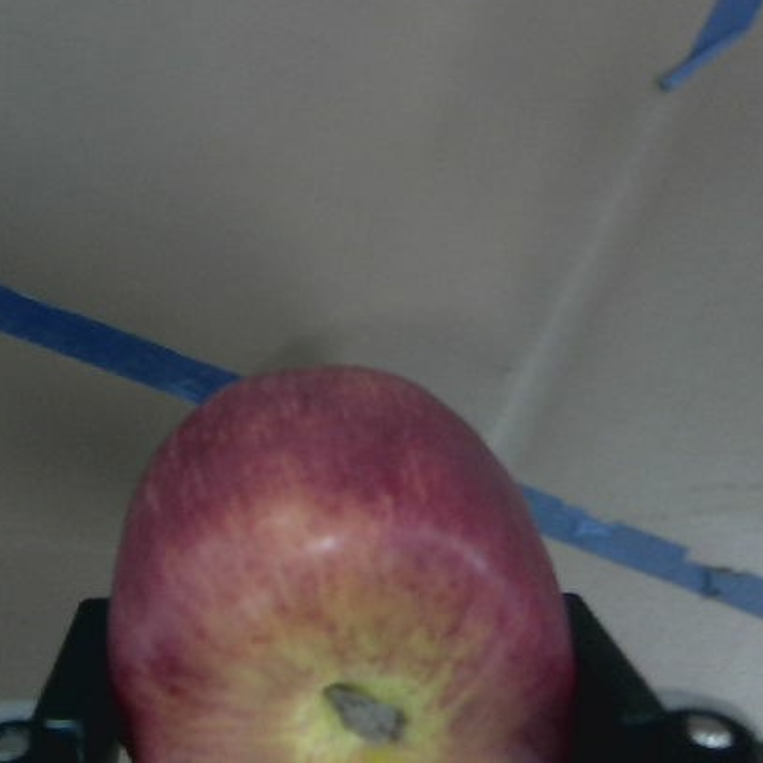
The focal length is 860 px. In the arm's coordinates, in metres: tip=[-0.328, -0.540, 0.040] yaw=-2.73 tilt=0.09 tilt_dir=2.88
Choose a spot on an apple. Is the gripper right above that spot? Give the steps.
Apple: at (335, 594)
Spot straight below the gripper: (326, 629)
Gap right in the image ≈ -0.004 m
Gap up in the image ≈ 0.024 m
Image right, in the arm's axes = (cos(yaw), sin(yaw)) = (cos(-2.73), sin(-2.73)) = (-0.916, -0.400)
Image up, in the arm's axes = (-sin(yaw), cos(yaw)) = (0.400, -0.916)
Move = gap right × image right + gap up × image up = -0.004 × (-0.916, -0.400) + 0.024 × (0.400, -0.916) = (0.013, -0.020) m
Target = tip + move = (-0.328, -0.540) + (0.013, -0.020) = (-0.315, -0.560) m
Distance to move = √(0.013² + (-0.020)²) = 0.024 m
Lined up (within 0.02 m)? 0.024 ≥ 0.02, so no
